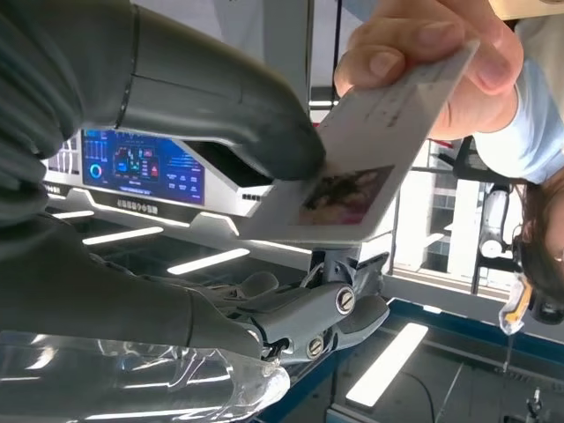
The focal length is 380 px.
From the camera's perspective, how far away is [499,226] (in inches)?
64.16

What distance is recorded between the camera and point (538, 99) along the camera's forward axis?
0.60 meters

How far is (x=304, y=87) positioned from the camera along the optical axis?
44.90 inches

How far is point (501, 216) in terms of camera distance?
5.334ft
